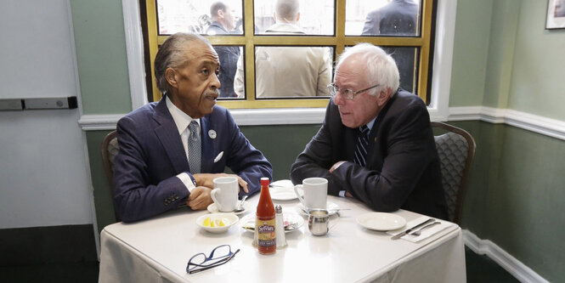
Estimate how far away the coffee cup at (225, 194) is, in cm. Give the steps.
Endpoints: (225, 176), (225, 212)
Real size ~ 12.7 cm
Size in the image = 212 - 176 = 36 px
Focal length ~ 400 px
Depth = focal length * real size / size in the image = 400 * 12.7 / 36 = 141.1 cm
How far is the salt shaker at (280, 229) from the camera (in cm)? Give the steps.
Endpoints: (279, 204), (281, 248)
Real size ~ 13.1 cm
Size in the image = sqrt((281 - 279)**2 + (248 - 204)**2) = 44 px
Depth = focal length * real size / size in the image = 400 * 13.1 / 44 = 119.1 cm
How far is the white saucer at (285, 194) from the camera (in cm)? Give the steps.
Endpoints: (270, 194), (297, 194)
Real size ~ 10.9 cm
Size in the image = 297 - 270 = 27 px
Depth = focal length * real size / size in the image = 400 * 10.9 / 27 = 161.5 cm
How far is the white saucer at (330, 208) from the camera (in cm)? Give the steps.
Endpoints: (297, 209), (341, 209)
Real size ~ 15.9 cm
Size in the image = 341 - 297 = 44 px
Depth = focal length * real size / size in the image = 400 * 15.9 / 44 = 144.5 cm
